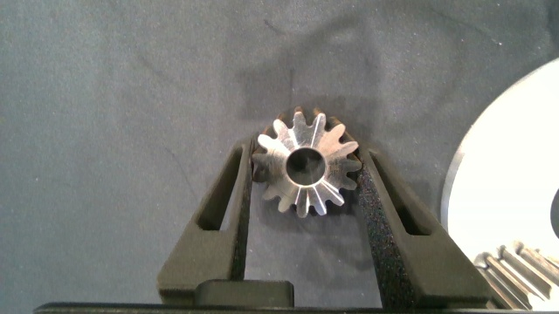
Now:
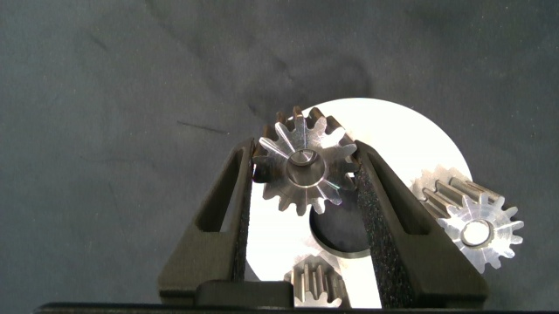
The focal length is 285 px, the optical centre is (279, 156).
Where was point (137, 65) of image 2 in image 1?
out of view
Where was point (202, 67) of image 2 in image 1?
out of view
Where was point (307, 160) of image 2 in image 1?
moved
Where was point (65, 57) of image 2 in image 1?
out of view
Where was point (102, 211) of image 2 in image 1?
[267, 108]
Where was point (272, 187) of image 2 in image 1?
moved
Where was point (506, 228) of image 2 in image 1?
out of view
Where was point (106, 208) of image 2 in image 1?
[275, 104]
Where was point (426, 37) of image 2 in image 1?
out of view
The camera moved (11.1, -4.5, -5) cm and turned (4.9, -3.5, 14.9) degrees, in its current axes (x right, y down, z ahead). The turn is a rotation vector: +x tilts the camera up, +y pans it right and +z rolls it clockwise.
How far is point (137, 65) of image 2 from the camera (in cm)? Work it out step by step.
In image 1: out of view, so can't triangulate
Estimated depth ≈ 16.1 cm
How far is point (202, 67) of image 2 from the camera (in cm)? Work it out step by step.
In image 1: out of view, so can't triangulate
Estimated depth ≈ 15.9 cm
